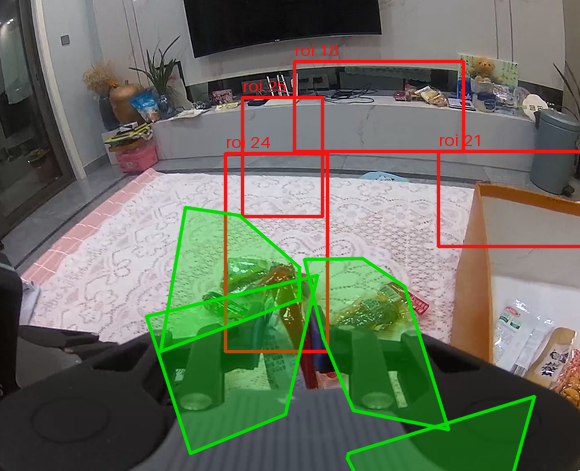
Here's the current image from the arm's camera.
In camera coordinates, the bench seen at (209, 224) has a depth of 50.0cm.
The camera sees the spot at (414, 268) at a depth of 35.3cm.
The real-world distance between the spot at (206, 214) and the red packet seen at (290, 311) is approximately 42.9cm.
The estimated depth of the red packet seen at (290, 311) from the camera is 13.3cm.
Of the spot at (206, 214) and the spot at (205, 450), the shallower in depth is the spot at (205, 450).
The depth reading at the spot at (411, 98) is 153.7cm.
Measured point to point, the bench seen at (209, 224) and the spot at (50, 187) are 263.0cm apart.
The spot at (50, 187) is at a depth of 214.5cm.
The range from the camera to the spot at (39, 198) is 205.8cm.
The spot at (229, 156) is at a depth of 198.7cm.
